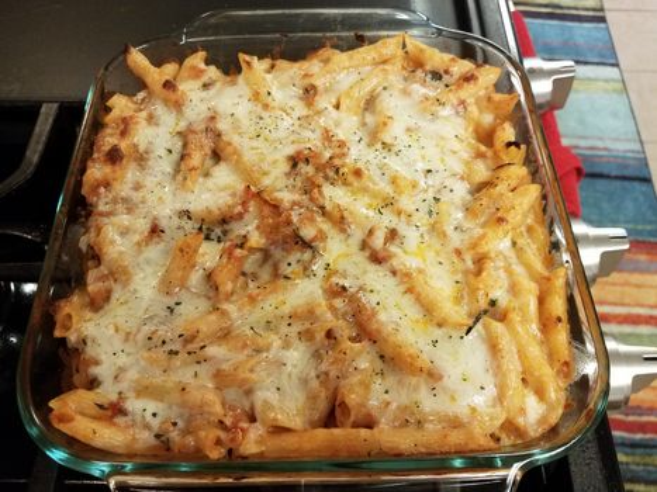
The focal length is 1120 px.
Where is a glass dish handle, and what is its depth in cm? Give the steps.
Pixel: (303, 20)
Edges: (185, 28), (426, 20)
Apparent size = √((426 − 185)² + (28 − 20)²) = 241 px
Physical size ≈ 12.5 cm
Depth = focal length × physical size / apparent size = 1120 × 12.5 / 241 = 58.1 cm
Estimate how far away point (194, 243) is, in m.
0.472
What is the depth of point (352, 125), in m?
0.533
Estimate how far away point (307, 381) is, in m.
0.442
